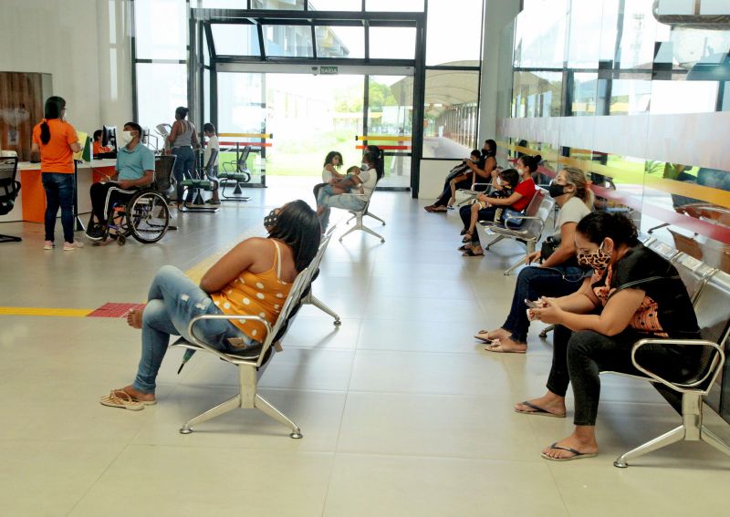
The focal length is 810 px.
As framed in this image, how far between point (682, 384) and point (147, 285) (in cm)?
450

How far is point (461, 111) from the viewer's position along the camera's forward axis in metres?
15.1

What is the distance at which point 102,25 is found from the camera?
13.5 metres

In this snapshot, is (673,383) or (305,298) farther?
(305,298)

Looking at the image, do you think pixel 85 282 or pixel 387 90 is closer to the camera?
pixel 85 282

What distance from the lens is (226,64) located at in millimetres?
15906

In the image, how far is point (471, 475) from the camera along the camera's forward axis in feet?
10.4

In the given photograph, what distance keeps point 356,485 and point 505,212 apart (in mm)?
5728

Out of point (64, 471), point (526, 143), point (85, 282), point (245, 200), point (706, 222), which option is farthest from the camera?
point (245, 200)

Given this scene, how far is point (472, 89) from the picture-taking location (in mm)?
15023

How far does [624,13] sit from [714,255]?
2.83 m

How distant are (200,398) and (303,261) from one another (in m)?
0.93

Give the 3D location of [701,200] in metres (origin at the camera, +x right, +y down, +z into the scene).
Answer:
(1.70, -0.30, 4.08)

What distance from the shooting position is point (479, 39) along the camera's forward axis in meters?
14.9

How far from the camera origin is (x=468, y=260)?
8164 millimetres

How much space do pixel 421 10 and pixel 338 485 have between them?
43.5 feet

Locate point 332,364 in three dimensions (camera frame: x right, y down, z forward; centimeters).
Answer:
(-18, 60, 457)

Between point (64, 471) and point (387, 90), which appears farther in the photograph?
point (387, 90)

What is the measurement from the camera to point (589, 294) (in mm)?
3674

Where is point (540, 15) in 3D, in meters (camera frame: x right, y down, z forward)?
(2.25, -3.12, 10.33)

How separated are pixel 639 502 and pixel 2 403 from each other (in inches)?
112

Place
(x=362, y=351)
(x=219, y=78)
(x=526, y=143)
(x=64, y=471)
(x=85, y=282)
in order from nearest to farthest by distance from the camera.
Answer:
(x=64, y=471) → (x=362, y=351) → (x=85, y=282) → (x=526, y=143) → (x=219, y=78)

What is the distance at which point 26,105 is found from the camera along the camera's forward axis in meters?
12.4
